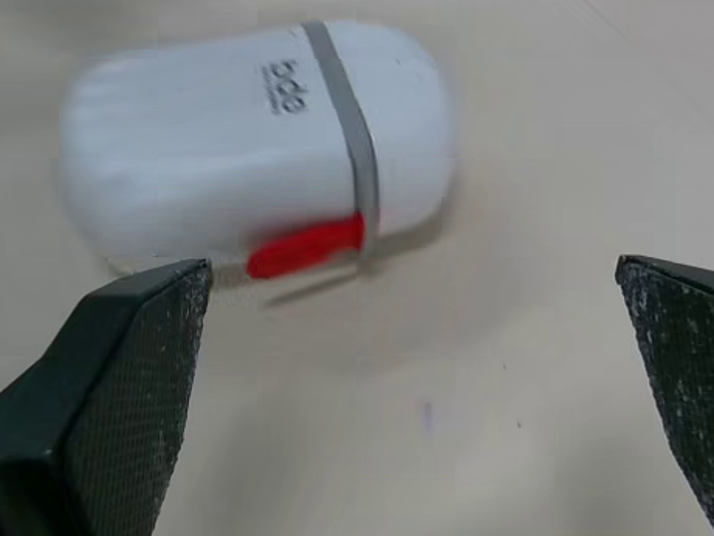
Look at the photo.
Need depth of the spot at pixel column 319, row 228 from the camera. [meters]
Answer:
About 0.150 meters.
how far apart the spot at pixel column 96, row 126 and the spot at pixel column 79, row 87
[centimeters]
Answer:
About 1.9 centimeters.
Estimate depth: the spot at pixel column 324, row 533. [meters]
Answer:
About 0.131 meters.
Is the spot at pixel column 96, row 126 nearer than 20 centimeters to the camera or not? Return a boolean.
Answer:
True
